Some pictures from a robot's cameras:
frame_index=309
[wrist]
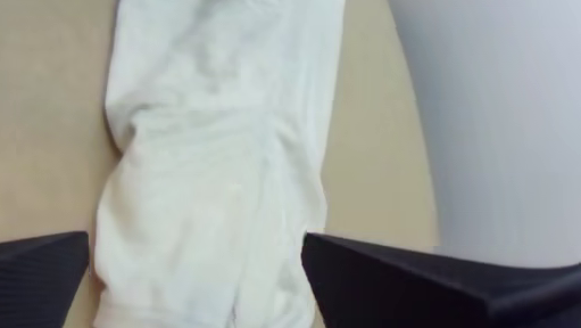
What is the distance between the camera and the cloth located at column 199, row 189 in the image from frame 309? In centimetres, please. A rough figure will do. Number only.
24
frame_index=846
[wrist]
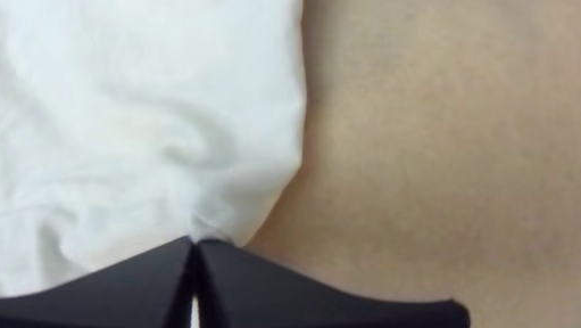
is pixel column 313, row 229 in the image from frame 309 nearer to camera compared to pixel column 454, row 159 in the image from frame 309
yes
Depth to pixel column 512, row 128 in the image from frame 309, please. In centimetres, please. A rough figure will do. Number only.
63
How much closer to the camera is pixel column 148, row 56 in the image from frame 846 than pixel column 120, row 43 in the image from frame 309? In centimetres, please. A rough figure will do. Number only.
10
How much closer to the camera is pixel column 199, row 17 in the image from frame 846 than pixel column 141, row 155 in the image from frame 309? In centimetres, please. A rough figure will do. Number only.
9
